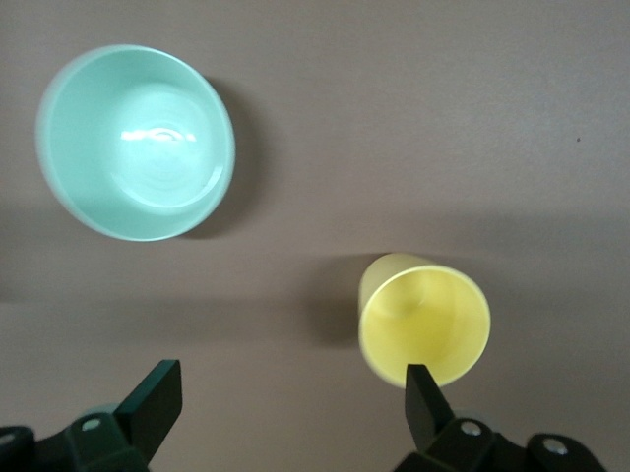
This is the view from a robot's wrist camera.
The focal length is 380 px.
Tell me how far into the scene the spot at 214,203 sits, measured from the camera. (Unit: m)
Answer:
0.240 m
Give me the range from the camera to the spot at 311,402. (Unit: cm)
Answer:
31.8 cm
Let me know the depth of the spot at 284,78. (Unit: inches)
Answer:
10.7 in
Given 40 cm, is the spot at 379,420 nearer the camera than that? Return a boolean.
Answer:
True
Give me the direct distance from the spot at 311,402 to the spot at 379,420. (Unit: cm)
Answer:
6.0 cm
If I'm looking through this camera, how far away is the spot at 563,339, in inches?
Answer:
12.2 in
